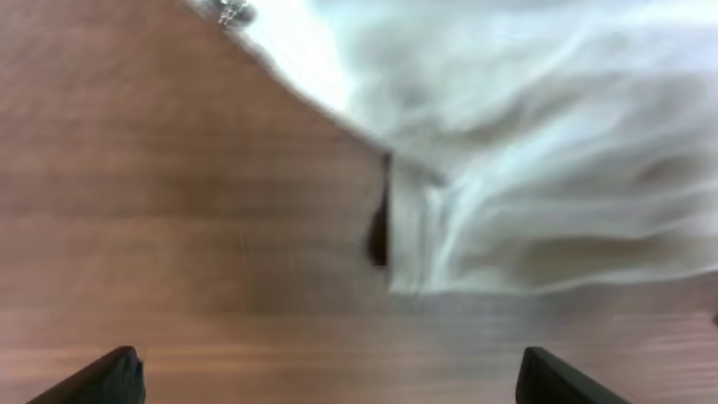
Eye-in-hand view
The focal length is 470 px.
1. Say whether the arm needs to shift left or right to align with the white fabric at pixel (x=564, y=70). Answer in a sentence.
Horizontally, the white fabric at pixel (x=564, y=70) is offset from the gripper to the right.
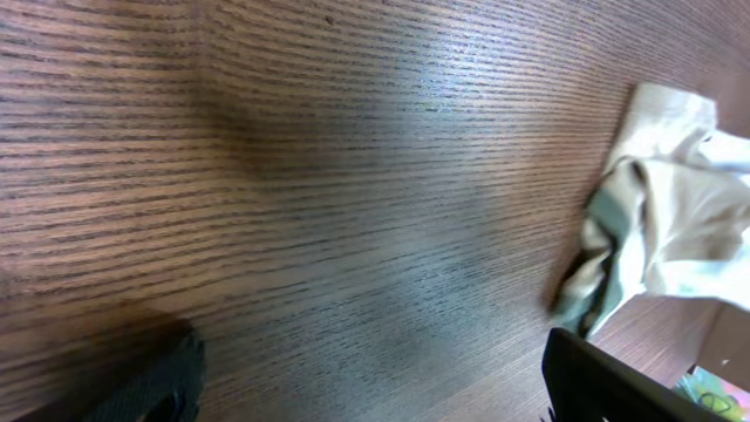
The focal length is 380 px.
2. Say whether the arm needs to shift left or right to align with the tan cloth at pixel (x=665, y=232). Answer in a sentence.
Horizontally, the tan cloth at pixel (x=665, y=232) is offset from the gripper to the right.
